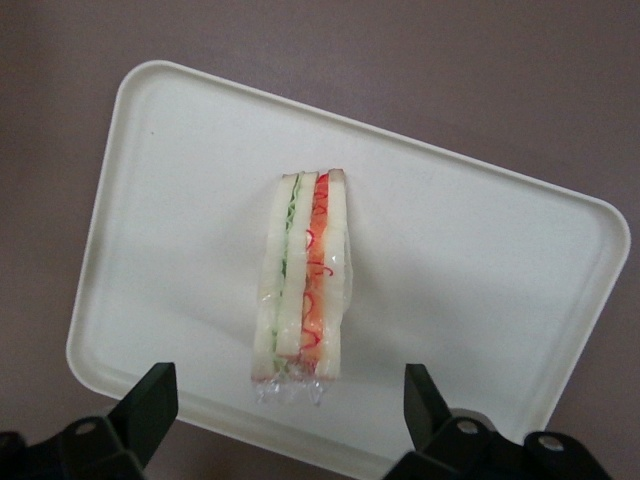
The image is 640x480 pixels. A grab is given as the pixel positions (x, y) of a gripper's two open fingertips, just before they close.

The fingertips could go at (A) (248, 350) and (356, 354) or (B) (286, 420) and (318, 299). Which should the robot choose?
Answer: A

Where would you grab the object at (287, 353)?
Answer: [[240, 312], [365, 323]]

